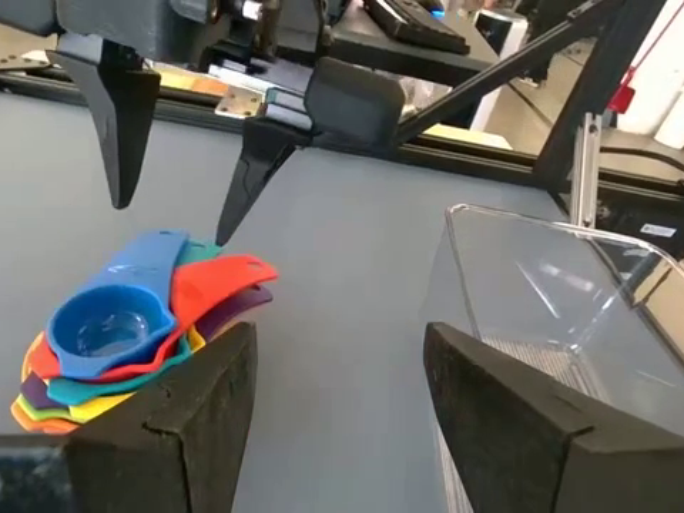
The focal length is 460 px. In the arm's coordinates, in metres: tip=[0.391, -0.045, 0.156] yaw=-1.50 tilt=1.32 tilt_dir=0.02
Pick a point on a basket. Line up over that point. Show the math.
Basket: pixel (567, 314)
Where the gripper would land: below the picture
Offset right in the picture ~ 0.216 m
Offset up in the picture ~ 0.183 m
Picture right, in the arm's axes = (cos(yaw), sin(yaw)) = (cos(-1.50), sin(-1.50)) = (0.071, -0.997)
Picture up, in the arm's axes = (-sin(yaw), cos(yaw)) = (0.997, 0.071)
Move = offset right * picture right + offset up * picture up = 0.216 * (0.071, -0.997) + 0.183 * (0.997, 0.071) = (0.198, -0.202) m
Target = tip + move = (0.391, -0.045) + (0.198, -0.202) = (0.589, -0.247) m
Length of the move = sqrt(0.198**2 + (-0.202)**2) = 0.283 m
Already lined up (within 0.02 m)? 0.283 >= 0.02, so no
